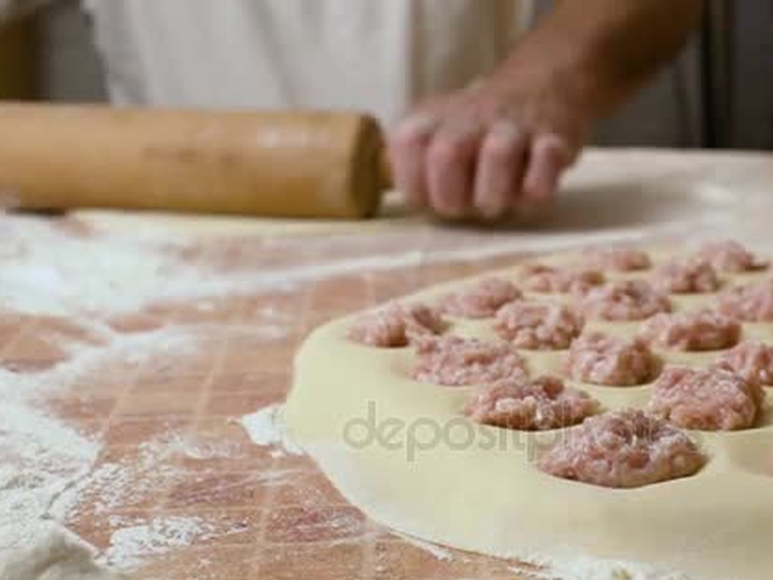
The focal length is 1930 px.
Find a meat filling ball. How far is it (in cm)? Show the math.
Location: (624, 451)
Endpoints: (540, 459), (701, 453)
Span in the image = sqrt((701 - 540)^2 + (459 - 453)^2) = 161 px
Physical span: about 3.0 cm
Distance from the camera = focal length * physical span / span in the image = 1930 * 3.0 / 161 = 36.0 cm
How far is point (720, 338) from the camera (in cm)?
42.2
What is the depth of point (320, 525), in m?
0.36
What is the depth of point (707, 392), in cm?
38.1
